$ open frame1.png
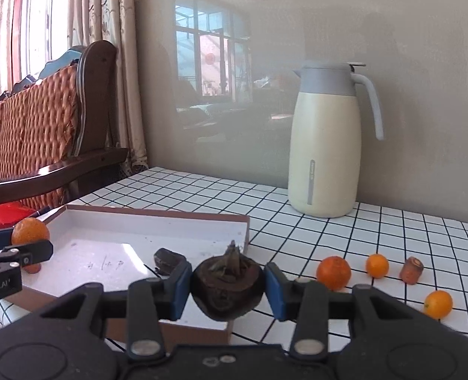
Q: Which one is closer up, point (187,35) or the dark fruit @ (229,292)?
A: the dark fruit @ (229,292)
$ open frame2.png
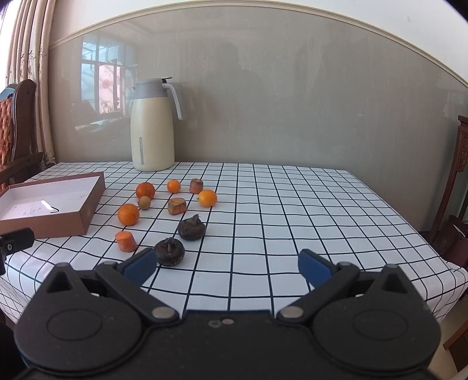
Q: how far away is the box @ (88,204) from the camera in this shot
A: ~34.5 cm
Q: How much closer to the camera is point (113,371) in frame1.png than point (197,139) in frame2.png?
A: 65.6 cm
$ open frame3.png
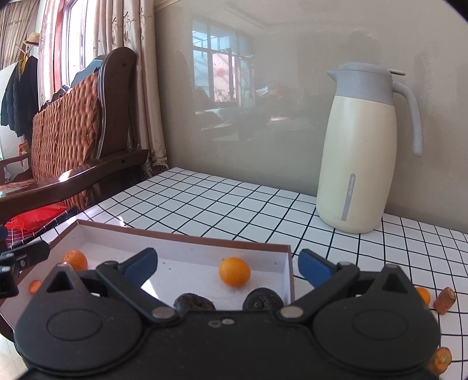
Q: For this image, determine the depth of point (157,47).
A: ~54.4 cm
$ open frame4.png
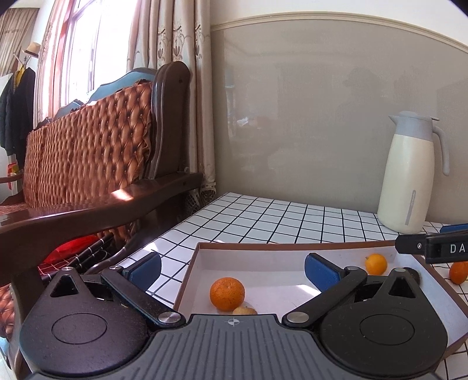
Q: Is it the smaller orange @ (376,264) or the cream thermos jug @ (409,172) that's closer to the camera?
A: the smaller orange
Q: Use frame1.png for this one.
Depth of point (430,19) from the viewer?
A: ~36.7 cm
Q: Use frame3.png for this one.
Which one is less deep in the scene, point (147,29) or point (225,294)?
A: point (225,294)
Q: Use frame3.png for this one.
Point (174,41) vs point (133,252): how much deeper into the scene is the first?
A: ~21.2 cm
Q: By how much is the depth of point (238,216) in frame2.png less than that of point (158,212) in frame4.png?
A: 12.3 cm
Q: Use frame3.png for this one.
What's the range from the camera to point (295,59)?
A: ~37.9 cm
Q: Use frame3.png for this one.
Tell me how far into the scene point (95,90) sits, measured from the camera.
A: ~50.9 cm
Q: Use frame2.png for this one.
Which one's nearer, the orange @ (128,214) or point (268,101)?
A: the orange @ (128,214)
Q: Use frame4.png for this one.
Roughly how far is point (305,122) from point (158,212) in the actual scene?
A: ~45.1 cm
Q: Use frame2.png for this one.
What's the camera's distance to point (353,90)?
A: ~58.6 cm
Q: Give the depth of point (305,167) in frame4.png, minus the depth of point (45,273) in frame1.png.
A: 25.7 cm
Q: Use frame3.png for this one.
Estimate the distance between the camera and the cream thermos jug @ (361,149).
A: ~26.8 cm
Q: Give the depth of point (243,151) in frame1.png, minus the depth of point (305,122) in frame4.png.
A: 13.4 cm
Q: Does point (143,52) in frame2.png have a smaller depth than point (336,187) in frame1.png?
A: no
